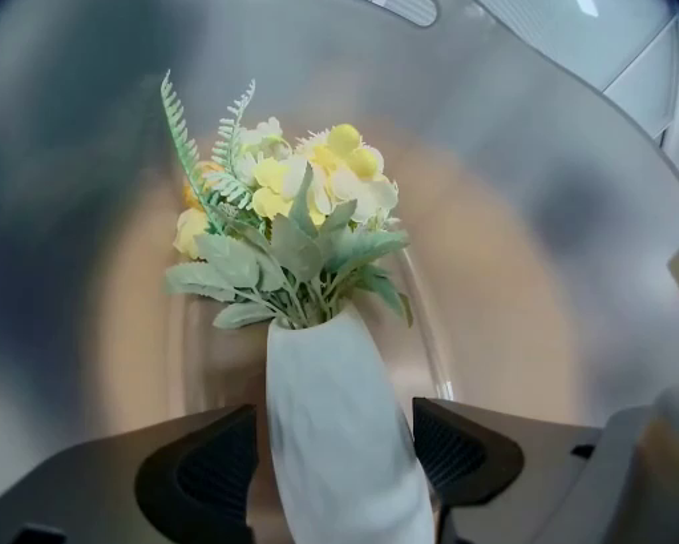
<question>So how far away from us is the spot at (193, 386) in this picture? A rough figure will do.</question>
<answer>It's 0.12 m away.</answer>
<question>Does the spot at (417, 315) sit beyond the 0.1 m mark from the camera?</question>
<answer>yes</answer>
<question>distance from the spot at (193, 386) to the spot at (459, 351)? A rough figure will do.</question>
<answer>Just about 0.25 m.</answer>
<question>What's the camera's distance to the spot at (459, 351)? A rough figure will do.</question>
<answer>About 0.18 m from the camera.</answer>
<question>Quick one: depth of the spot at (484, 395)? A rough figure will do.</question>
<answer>Estimated at 0.15 m.</answer>
